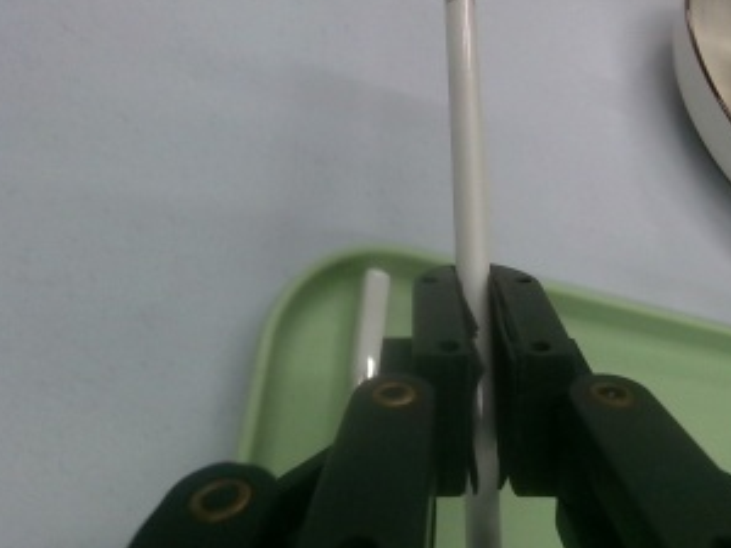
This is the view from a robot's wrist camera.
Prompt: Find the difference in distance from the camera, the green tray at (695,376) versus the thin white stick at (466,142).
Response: 3.0 inches

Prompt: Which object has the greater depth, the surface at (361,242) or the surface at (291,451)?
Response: the surface at (361,242)

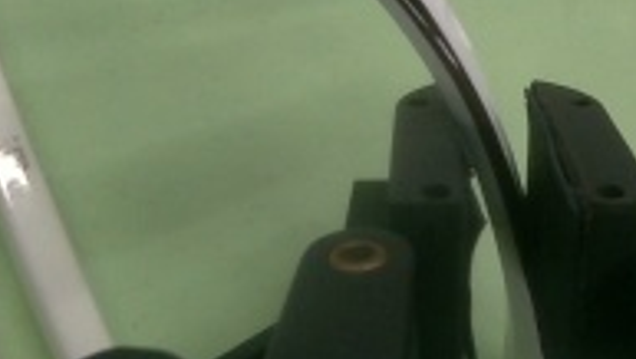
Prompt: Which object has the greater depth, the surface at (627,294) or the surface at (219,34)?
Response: the surface at (219,34)

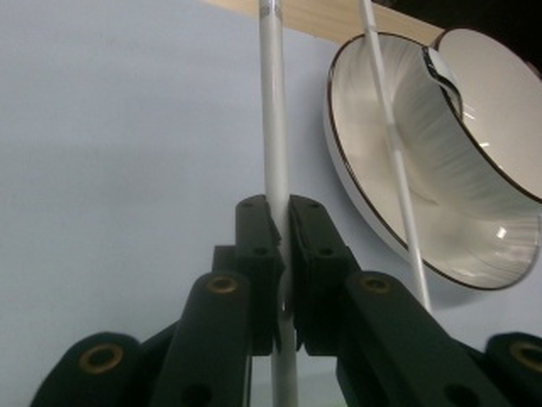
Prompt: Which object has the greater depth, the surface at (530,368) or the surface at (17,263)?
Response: the surface at (17,263)

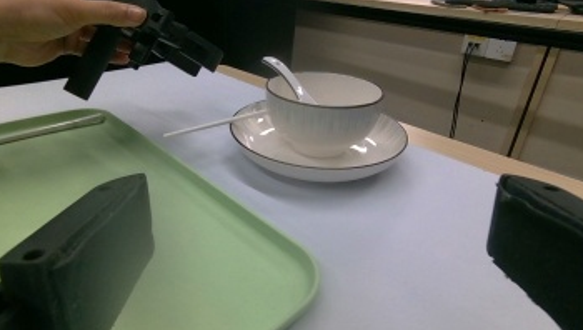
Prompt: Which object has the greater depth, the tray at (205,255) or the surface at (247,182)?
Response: the surface at (247,182)

